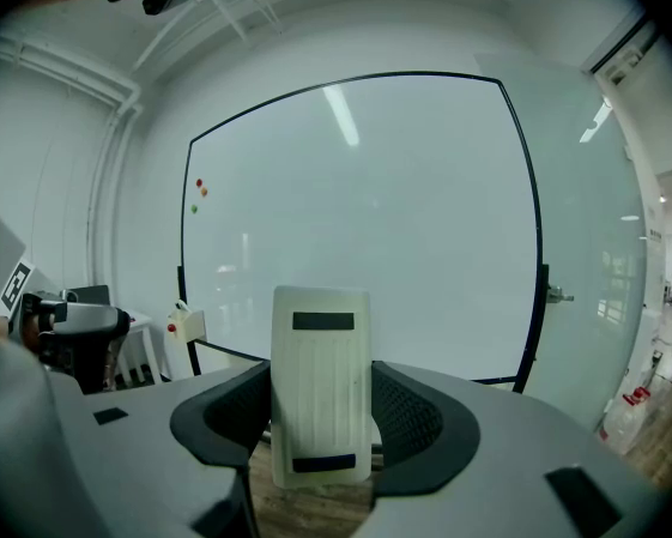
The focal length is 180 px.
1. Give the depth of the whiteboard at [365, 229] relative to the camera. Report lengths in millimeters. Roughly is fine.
432
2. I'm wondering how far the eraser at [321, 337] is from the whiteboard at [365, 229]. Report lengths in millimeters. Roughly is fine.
370
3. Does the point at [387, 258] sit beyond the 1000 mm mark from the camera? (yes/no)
No
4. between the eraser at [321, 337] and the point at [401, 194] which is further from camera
point at [401, 194]
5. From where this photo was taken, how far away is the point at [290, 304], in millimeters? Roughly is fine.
98
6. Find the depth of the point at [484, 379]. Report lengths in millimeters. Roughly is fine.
367
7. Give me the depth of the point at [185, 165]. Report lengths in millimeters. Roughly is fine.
623
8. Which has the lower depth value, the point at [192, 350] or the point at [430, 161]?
point at [430, 161]
